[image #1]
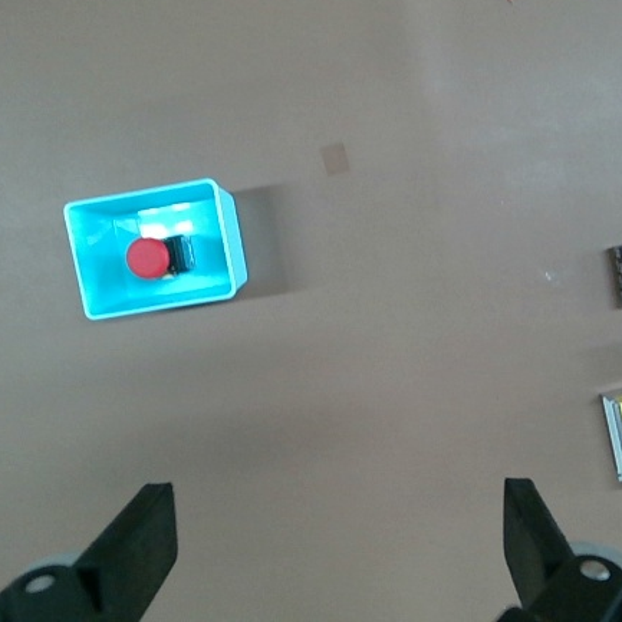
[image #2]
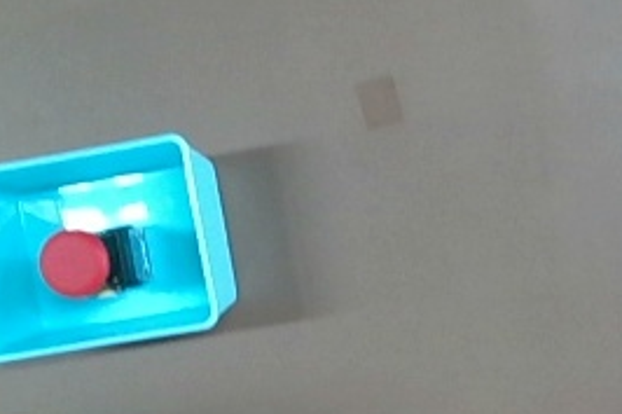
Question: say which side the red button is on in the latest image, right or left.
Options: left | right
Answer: left

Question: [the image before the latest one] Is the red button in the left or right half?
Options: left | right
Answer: left

